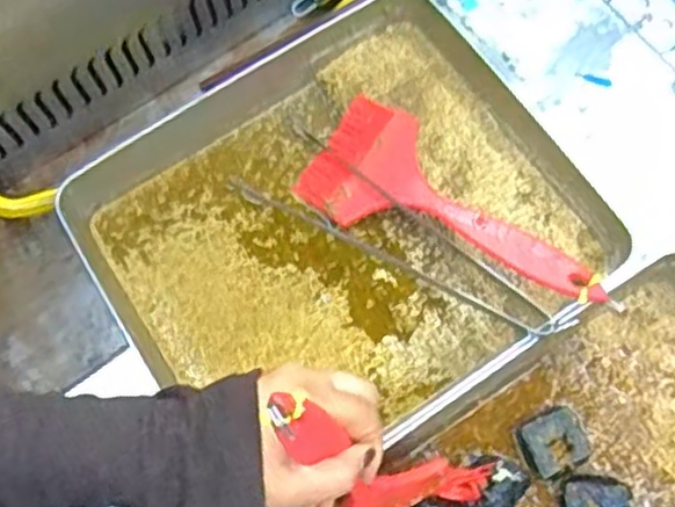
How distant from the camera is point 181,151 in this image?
635 mm

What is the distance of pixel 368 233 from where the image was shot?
62.0 cm

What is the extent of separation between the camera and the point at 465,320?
0.594 m

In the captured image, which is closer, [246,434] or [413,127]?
[246,434]

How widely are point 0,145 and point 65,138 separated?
0.179 feet

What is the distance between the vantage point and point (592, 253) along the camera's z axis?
0.592 metres

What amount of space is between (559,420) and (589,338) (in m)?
0.070

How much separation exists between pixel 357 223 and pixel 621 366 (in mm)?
220

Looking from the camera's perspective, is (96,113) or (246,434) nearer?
(246,434)

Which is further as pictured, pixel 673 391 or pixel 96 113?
pixel 96 113

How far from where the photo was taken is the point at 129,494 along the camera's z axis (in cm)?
39.6

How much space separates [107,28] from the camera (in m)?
0.586

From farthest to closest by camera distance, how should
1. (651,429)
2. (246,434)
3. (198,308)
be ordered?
(198,308), (651,429), (246,434)

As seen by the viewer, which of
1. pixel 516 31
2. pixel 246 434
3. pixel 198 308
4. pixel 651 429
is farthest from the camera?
pixel 516 31

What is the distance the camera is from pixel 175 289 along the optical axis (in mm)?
616

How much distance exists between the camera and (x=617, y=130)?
0.650 metres

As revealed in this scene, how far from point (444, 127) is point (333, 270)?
0.146 meters

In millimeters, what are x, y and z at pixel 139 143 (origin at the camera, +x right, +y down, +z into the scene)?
(-150, -83, 607)

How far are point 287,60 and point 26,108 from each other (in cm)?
20.1

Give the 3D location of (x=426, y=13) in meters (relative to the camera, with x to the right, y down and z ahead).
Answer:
(0.073, -0.199, 0.658)

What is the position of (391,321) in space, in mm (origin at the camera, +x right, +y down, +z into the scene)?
(40, 51, 599)

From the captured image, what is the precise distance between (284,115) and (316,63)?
4.9 centimetres

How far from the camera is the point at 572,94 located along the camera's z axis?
0.663 m
